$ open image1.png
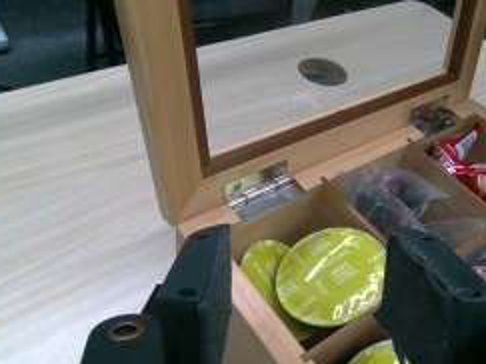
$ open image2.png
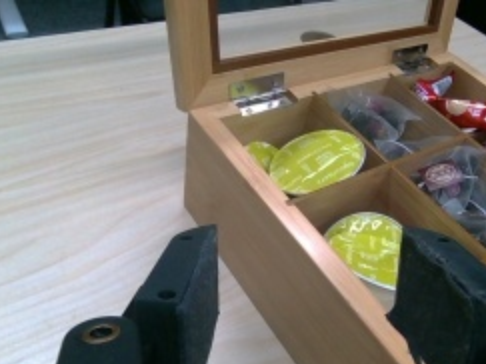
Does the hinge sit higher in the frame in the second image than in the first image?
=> yes
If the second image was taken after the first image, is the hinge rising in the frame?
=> yes
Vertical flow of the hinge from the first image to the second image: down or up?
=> up
